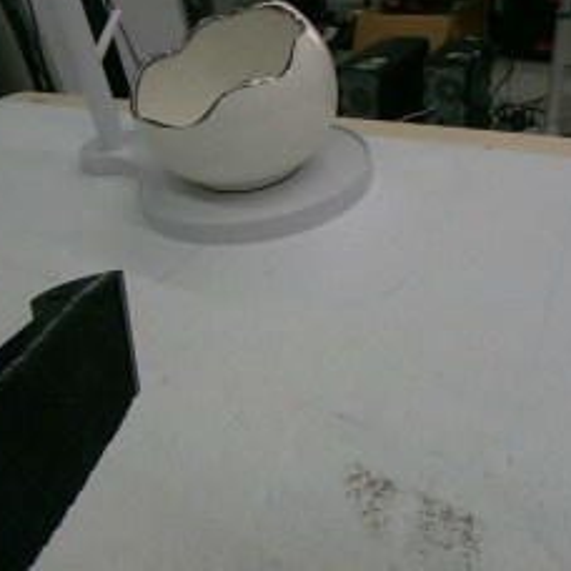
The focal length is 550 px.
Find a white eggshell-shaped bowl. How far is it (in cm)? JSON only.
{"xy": [234, 93], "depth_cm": 29.6}
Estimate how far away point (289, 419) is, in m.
0.221
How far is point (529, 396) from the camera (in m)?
0.218
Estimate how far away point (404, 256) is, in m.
0.305
